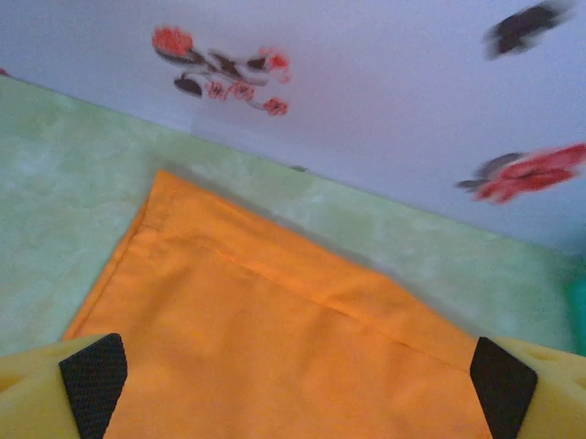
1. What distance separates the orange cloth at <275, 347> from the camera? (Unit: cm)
31.5 centimetres
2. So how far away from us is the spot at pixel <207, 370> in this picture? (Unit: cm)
28.8 centimetres
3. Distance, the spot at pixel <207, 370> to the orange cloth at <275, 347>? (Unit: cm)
6.0 centimetres
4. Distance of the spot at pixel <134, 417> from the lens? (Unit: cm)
25.9 centimetres
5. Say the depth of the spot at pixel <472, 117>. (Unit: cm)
29.4 centimetres
